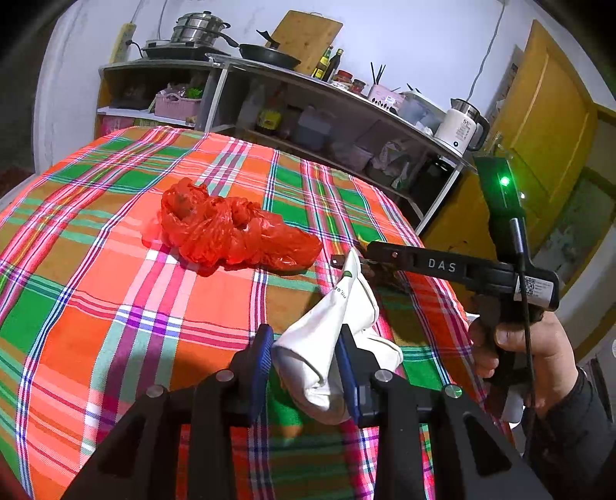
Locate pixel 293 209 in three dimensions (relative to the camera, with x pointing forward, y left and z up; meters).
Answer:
(0.274, 0.014, 0.070)

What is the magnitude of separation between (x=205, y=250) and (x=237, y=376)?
0.287 ft

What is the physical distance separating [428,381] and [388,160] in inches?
43.86

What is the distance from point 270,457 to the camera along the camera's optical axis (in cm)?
8.9

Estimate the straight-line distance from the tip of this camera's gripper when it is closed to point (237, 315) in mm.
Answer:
45

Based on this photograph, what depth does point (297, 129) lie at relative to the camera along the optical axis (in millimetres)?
1003

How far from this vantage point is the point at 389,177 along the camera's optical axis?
109.3cm

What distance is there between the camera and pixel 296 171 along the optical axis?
14.62 inches

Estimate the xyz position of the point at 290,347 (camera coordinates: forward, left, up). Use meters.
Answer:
(0.092, 0.006, -0.032)

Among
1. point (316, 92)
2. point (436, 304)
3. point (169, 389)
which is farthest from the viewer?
point (316, 92)

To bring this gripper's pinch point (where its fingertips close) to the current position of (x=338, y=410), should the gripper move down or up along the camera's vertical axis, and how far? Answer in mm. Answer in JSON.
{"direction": "down", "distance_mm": 28}

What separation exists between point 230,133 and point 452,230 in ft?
4.077

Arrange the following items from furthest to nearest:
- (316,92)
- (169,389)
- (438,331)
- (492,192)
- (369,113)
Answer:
1. (316,92)
2. (369,113)
3. (438,331)
4. (492,192)
5. (169,389)

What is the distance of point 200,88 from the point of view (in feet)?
2.188

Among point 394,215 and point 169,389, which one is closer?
point 169,389

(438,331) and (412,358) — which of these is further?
(438,331)

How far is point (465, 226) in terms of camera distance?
1.010 meters

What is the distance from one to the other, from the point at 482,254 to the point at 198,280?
1461 mm

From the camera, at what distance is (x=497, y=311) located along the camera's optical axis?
0.123 metres

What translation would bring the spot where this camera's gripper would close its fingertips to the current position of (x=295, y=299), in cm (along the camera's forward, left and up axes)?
(4.3, 0.7, 1.3)

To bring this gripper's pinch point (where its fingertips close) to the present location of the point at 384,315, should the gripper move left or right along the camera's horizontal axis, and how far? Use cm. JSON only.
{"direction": "right", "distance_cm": 6.9}

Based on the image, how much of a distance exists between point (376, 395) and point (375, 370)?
0.012 meters

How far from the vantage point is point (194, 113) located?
71.0 centimetres

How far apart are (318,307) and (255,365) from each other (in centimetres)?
4.1

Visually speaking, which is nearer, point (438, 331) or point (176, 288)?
point (176, 288)

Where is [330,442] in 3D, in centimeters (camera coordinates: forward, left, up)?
(10.5, -1.4, -9.6)

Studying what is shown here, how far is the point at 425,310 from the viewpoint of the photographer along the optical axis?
0.742 feet
